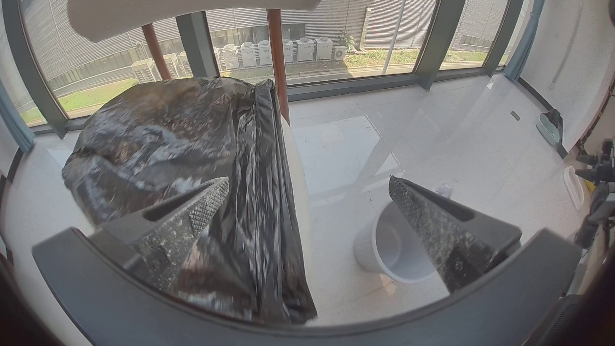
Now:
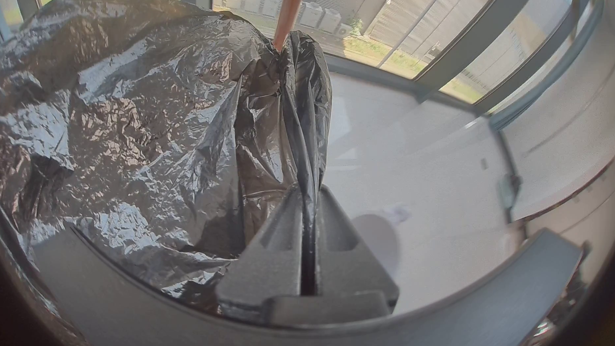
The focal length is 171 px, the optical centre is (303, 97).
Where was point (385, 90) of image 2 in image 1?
[391, 91]
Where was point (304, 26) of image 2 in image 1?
[301, 63]
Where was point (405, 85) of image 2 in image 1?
[409, 79]
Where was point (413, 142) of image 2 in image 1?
[434, 126]
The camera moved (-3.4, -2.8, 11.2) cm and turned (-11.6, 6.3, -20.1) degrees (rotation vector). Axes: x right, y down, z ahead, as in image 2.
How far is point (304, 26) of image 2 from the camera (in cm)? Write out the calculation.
Same point in image 1: (301, 63)
Lens distortion: small
Corrected for the turn = (301, 63) rotated by (11.6, -6.3, 20.1) degrees = (301, 24)
Shift in x = 301 - 304 = -3 px, too small to triangulate
Depth ≈ 79.8 cm
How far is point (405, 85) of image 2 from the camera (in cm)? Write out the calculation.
Same point in image 1: (409, 79)
Lens distortion: too large to triangulate
Depth ≈ 111.8 cm
